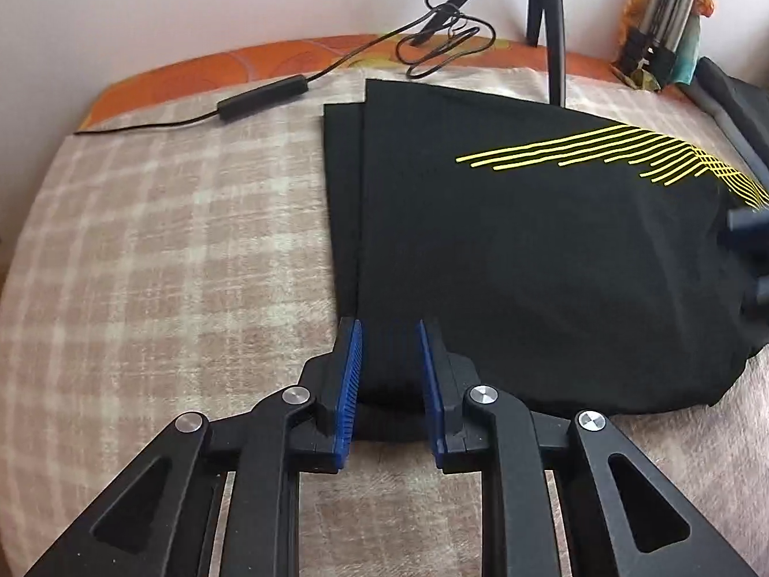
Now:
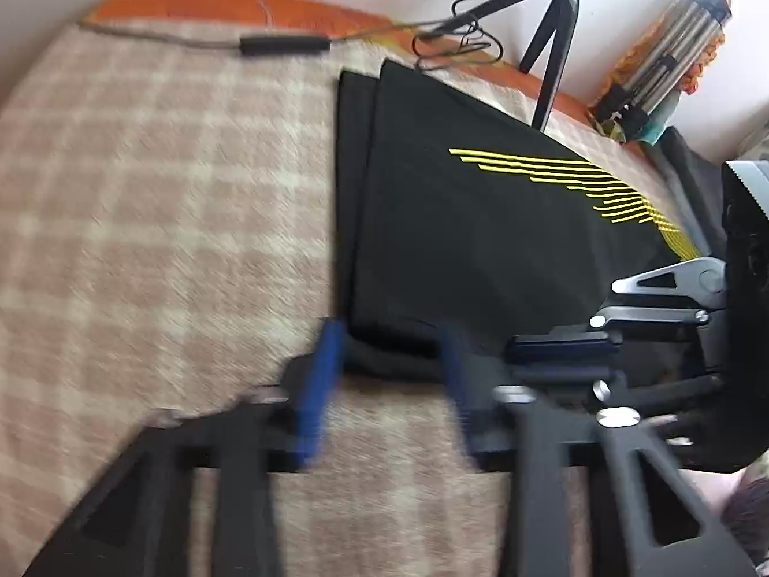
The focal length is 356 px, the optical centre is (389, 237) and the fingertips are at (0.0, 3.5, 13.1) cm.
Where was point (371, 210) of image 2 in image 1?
[369, 254]
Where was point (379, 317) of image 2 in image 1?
[391, 377]
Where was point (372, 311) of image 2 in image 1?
[381, 370]
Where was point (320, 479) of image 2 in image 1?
[346, 544]
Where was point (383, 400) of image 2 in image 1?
[408, 462]
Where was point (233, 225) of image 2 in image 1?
[231, 303]
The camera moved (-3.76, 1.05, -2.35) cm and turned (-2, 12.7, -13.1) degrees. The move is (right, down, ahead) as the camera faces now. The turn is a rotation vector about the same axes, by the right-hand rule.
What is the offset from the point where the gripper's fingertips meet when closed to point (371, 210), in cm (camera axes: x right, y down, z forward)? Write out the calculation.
Same point in image 1: (369, 254)
Lens distortion: small
Without the rotation = (369, 254) rotated by (2, -12.7, 13.1) degrees = (286, 228)
Disparity in x = 286 − 371 = -85 px
Pixels from centre = 286 − 389 = -103 px
Depth = (focal length × move right − pixels from centre × move ahead) ÷ disparity = (356 × (-3.76) − (-103) × (-2.35)) ÷ (-85) = (-1338.56 − 242.05) ÷ (-85) = -1580.61 ÷ (-85) = 18.6 cm
Right of the camera = (x − centre x) × depth ÷ focal length = (371 − 389) × 18.6 ÷ 356 = -0.9 cm
Down from the camera = (y − centre y) × depth ÷ focal length = (210 − 237) × 18.6 ÷ 356 = -1.4 cm
Offset = (right, down, depth) − fingertips = (-0.9, -1.4, 18.6) − (0.0, 3.5, 13.1) = (-0.9, -4.9, 5.5) cm
If I closed now, would that point be between the fingertips? no
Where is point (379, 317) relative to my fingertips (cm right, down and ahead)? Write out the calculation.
Same point in image 1: (391, 377)
Lens distortion: small
Without the rotation = (391, 377) rotated by (2, -12.7, 13.1) degrees = (281, 355)
Disparity in x = 281 − 379 = -98 px
Pixels from centre = 281 − 389 = -108 px
Depth = (focal length × move right − pixels from centre × move ahead) ÷ disparity = (356 × (-3.76) − (-108) × (-2.35)) ÷ (-98) = (-1338.56 − 253.8) ÷ (-98) = -1592.36 ÷ (-98) = 16.2 cm
Right of the camera = (x − centre x) × depth ÷ focal length = (379 − 389) × 16.2 ÷ 356 = -0.5 cm
Down from the camera = (y − centre y) × depth ÷ focal length = (317 − 237) × 16.2 ÷ 356 = 3.6 cm
Offset = (right, down, depth) − fingertips = (-0.5, 3.6, 16.2) − (0.0, 3.5, 13.1) = (-0.5, 0.1, 3.1) cm
If I closed now, would that point be between the fingertips? no
